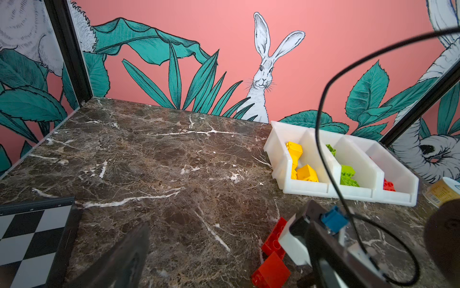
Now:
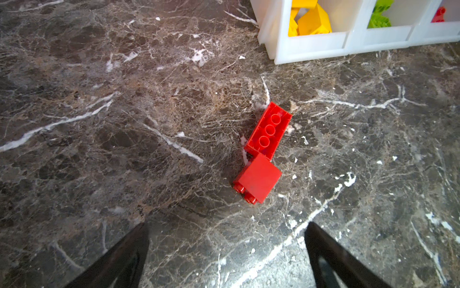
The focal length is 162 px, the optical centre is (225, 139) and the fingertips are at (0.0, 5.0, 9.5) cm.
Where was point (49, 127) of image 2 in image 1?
[139, 198]
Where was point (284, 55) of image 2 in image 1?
[289, 188]
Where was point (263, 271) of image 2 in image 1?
out of view
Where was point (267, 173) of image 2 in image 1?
[279, 269]
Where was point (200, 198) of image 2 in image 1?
[224, 283]
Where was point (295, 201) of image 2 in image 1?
out of view
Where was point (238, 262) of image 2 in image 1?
out of view
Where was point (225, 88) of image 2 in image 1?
[249, 200]
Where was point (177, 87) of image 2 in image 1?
[219, 192]
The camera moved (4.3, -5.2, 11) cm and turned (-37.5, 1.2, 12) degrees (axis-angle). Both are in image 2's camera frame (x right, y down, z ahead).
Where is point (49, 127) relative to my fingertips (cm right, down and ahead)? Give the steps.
Same point in image 1: (139, 198)
Lens distortion: small
Without the rotation = (139, 198) rotated by (37.5, -1.2, -12) degrees = (141, 106)
Shift in x = 141 - 49 = 92 px
Pixels from centre = 141 - 225 = -84 px
Depth = (focal length * move right - pixels from centre * move ahead) / shift = (162 * 4.3 - (-84) * 11) / 92 = (696.6 - (-924)) / 92 = 1620.6 / 92 = 17.6 cm
Right of the camera = (x - centre x) * depth / focal length = (49 - 225) * 17.6 / 162 = -19.1 cm
Down from the camera = (y - centre y) * depth / focal length = (127 - 139) * 17.6 / 162 = -1.3 cm
From the fingertips = (right, down, depth) - fingertips = (-19.1, -1.3, 17.6) - (0.0, 5.0, 9.5) = (-19.1, -6.3, 8.1) cm
Would the fingertips close on that exact spot? no
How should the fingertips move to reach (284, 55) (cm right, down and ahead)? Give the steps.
Same point in image 1: (289, 188)
Lens distortion: small
Without the rotation = (289, 188) rotated by (37.5, -1.2, -12) degrees = (285, 63)
Shift in y = 63 - 55 = 8 px, too small to triangulate
Estimated depth ≈ 21.0 cm
Right of the camera ≈ 7.6 cm
Down from the camera ≈ -10.2 cm
From the fingertips = (right, down, depth) - fingertips = (7.6, -10.2, 21.0) - (0.0, 5.0, 9.5) = (7.6, -15.2, 11.5) cm
Would the fingertips close on that exact spot? no
